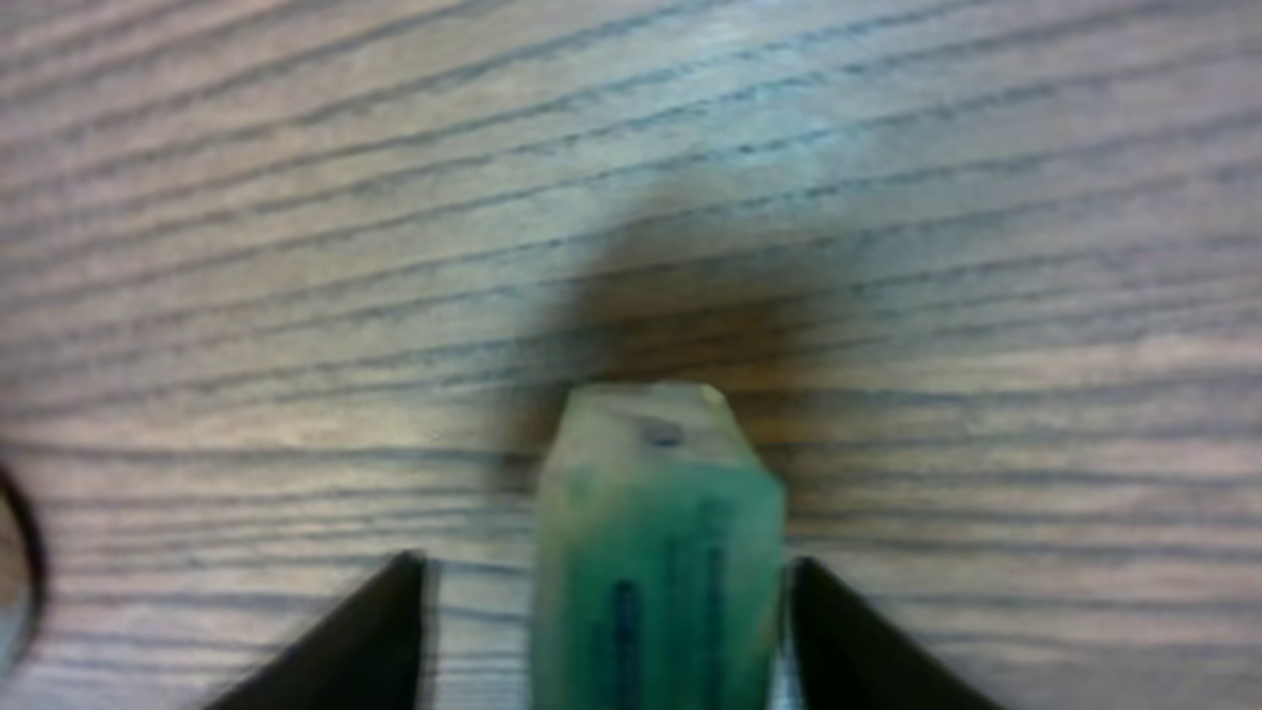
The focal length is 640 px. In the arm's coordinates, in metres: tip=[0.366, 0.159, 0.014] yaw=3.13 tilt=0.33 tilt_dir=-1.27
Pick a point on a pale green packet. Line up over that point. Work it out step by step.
Pale green packet: at (659, 492)
Going straight down, the gripper lands at: (624, 587)
Offset right in the image ≈ 0.007 m
Offset up in the image ≈ 0.022 m
Image right, in the arm's axes = (cos(yaw), sin(yaw)) = (cos(3.13), sin(3.13)) = (-1.000, 0.012)
Image up, in the arm's axes = (-sin(yaw), cos(yaw)) = (-0.012, -1.000)
Move = offset right × image right + offset up × image up = 0.007 × (-1.000, 0.012) + 0.022 × (-0.012, -1.000) = (-0.007, -0.022) m
Goal = tip + move = (0.366, 0.159) + (-0.007, -0.022) = (0.359, 0.137) m
Distance to move = √((-0.007)² + (-0.022)²) = 0.023 m
Lined up before the move (within 0.02 m)? 0.023 ≥ 0.02, so no
